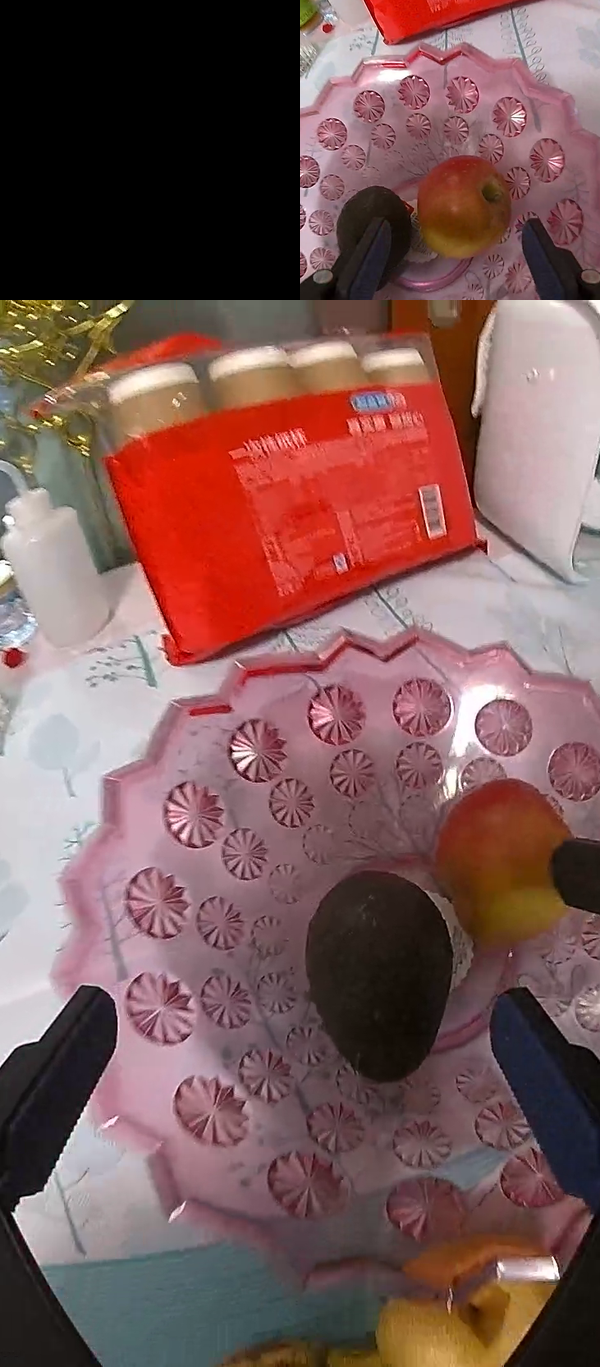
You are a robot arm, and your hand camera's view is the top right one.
Check whether the width of the apple at <464, 204> is under 4 centimeters. Reply YES or NO. Answer: NO.
Find which of the avocado at <368, 203> and the apple at <464, 204> lies farther from the camera. Answer: the avocado
What's the camera depth reading for the plate at <543, 113> in centimeters? Answer: It's about 17.3 centimeters away.
